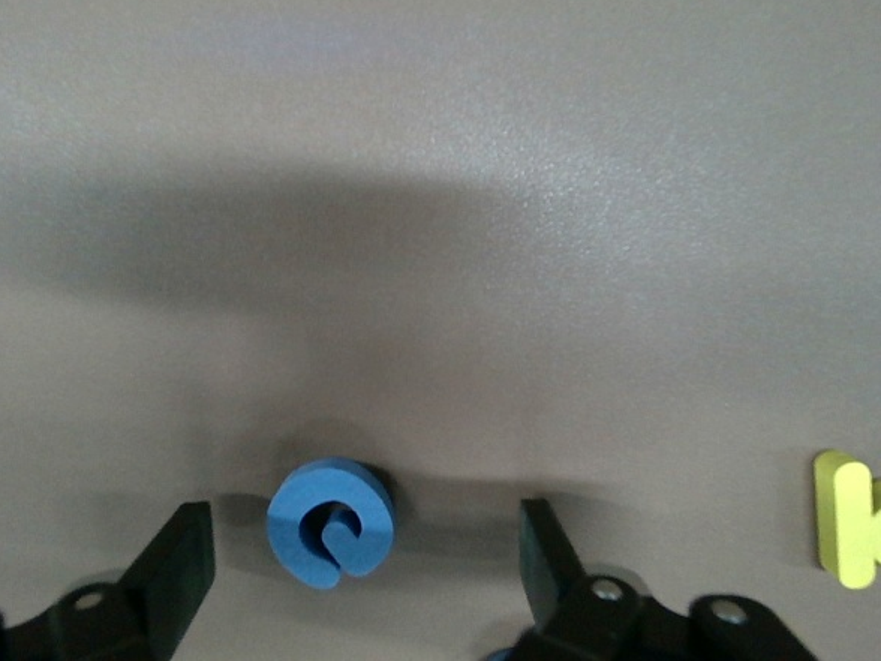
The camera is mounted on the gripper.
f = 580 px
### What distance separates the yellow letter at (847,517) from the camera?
The yellow letter at (847,517) sits about 141 mm away.

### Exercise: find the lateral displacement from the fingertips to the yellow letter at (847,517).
Roughly 119 mm to the right.

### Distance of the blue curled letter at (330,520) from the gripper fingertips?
Something like 20 mm.

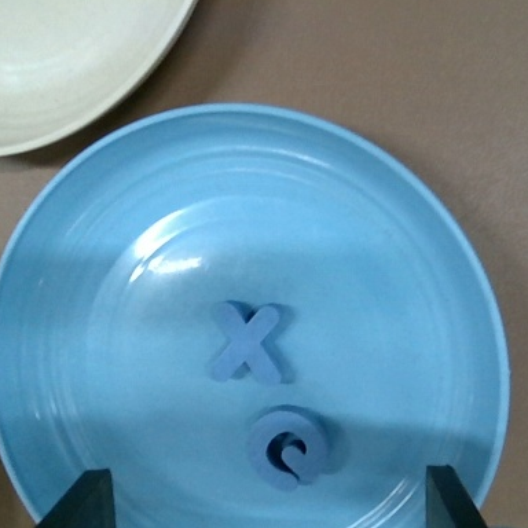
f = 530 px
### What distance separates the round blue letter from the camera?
The round blue letter sits about 205 mm away.

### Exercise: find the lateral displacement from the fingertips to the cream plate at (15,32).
Roughly 107 mm to the left.

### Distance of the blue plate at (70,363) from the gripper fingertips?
Something like 104 mm.

